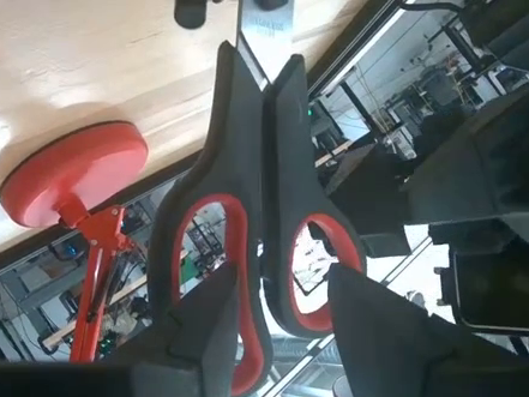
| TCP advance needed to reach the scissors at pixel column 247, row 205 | 1.1 cm |
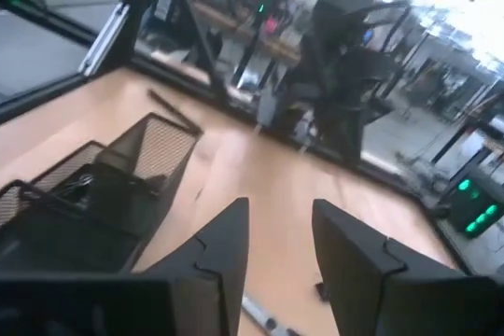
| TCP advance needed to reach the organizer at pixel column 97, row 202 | 11.9 cm |
